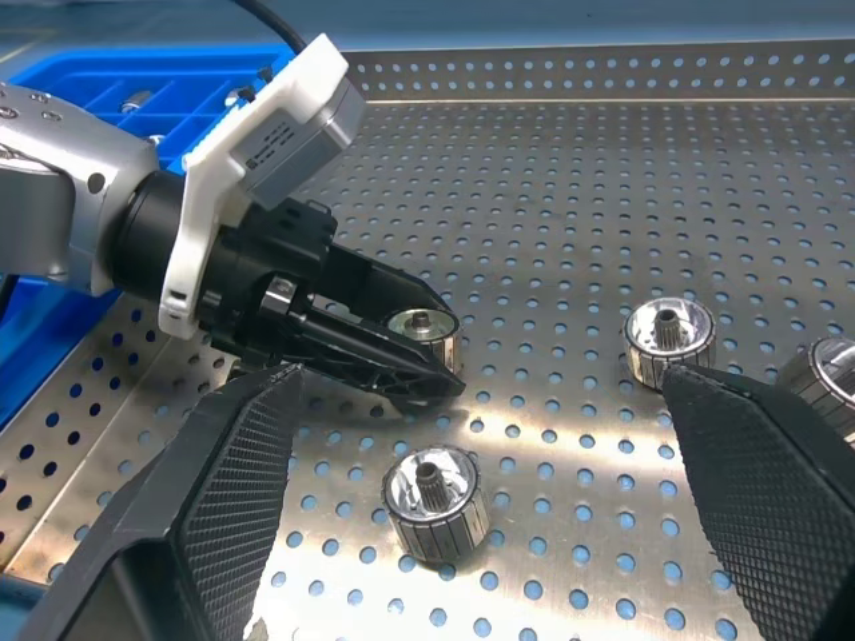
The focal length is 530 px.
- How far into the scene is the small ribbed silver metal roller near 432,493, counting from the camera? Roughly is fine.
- Approx. 7 inches.
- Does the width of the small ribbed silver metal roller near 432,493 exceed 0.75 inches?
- Yes.
